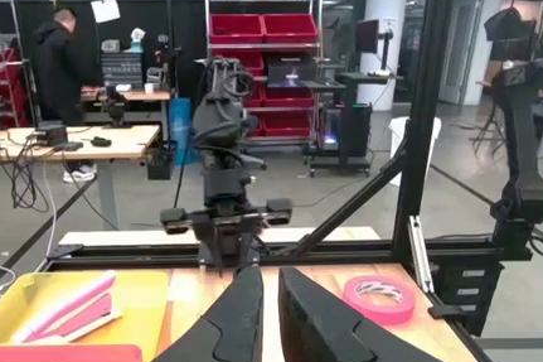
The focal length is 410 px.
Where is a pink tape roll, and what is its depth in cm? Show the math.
Pixel: (387, 314)
Edges: (344, 287), (413, 311)
Size in pixels = sqrt((413 - 344)^2 + (311 - 287)^2) = 73 px
True size ≈ 12.0 cm
Depth = focal length * true size / size in pixels = 410 * 12.0 / 73 = 67.4 cm
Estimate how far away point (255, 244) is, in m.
0.873
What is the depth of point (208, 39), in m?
3.874
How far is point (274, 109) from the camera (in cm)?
402.4
